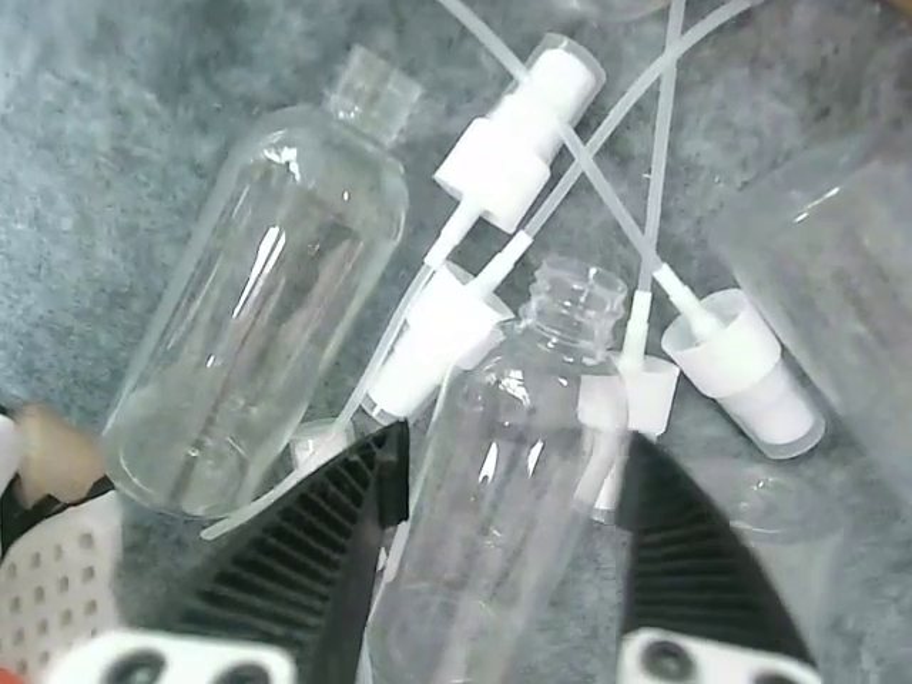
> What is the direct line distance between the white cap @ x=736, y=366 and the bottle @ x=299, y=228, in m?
0.113
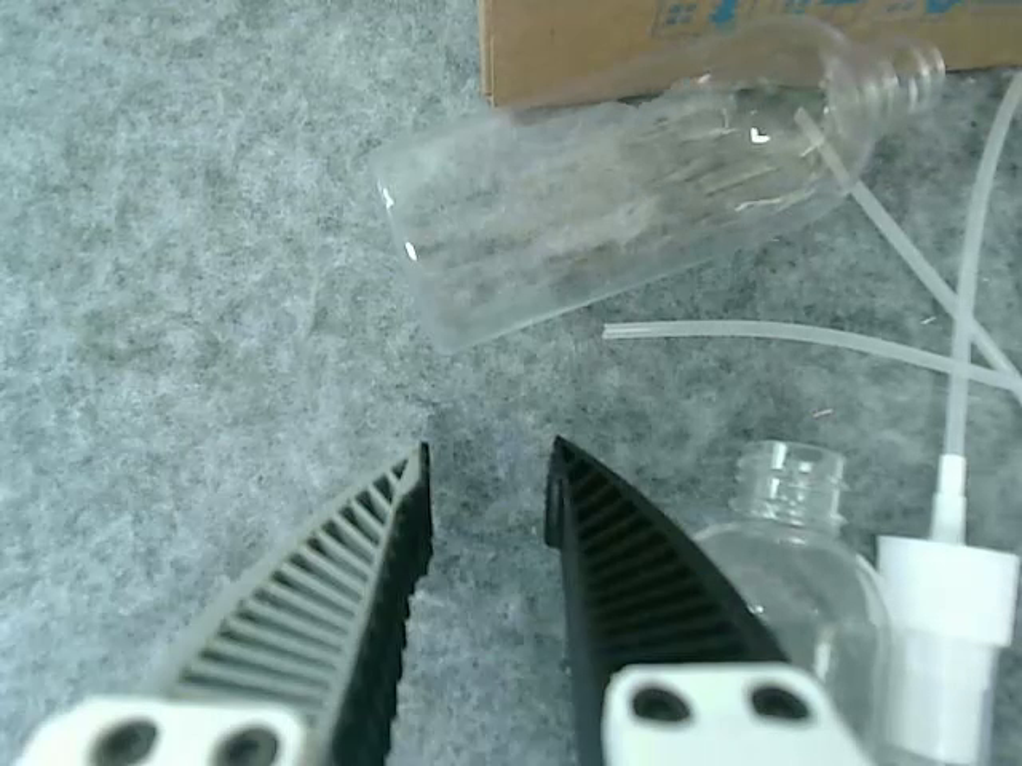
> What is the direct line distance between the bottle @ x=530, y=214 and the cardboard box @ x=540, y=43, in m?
0.039
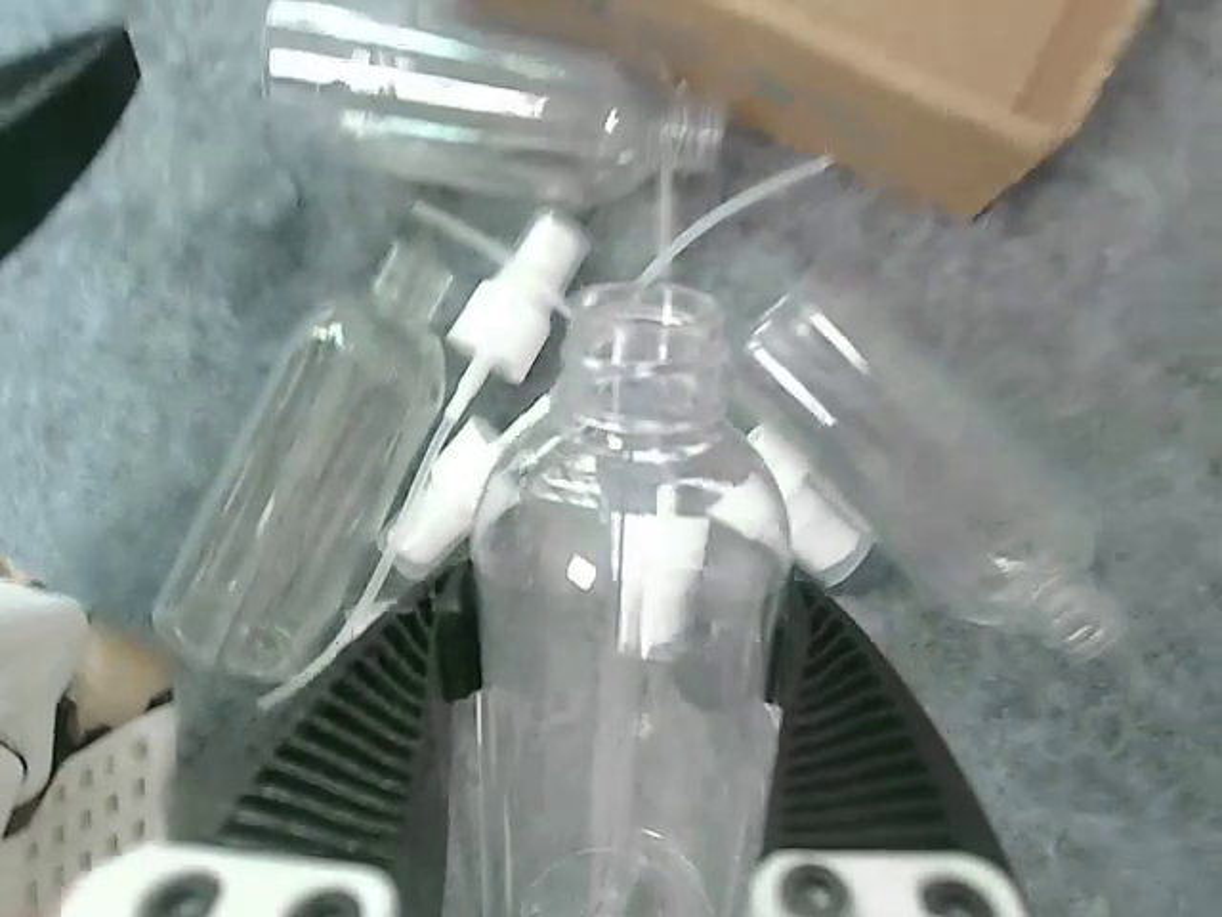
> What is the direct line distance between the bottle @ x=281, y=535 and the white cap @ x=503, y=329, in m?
0.088
